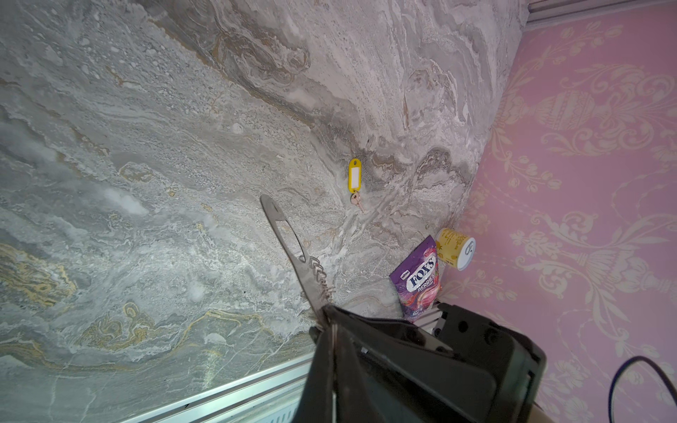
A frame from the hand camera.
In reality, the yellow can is 9 centimetres wide.
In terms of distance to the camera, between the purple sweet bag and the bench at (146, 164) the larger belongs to the purple sweet bag.
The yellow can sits 52 centimetres from the camera.
